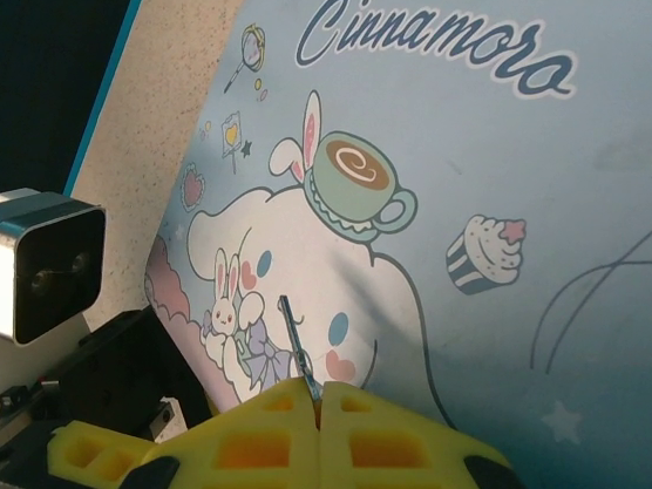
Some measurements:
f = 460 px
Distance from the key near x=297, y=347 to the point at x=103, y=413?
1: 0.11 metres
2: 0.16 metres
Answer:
1
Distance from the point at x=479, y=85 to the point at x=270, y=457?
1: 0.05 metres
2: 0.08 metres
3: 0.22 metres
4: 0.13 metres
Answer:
2
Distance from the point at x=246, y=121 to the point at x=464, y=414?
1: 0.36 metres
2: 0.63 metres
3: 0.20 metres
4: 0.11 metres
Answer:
4
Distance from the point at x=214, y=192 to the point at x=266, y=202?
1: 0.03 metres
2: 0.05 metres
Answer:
1
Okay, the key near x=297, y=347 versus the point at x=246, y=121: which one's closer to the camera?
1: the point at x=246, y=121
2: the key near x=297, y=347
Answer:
2
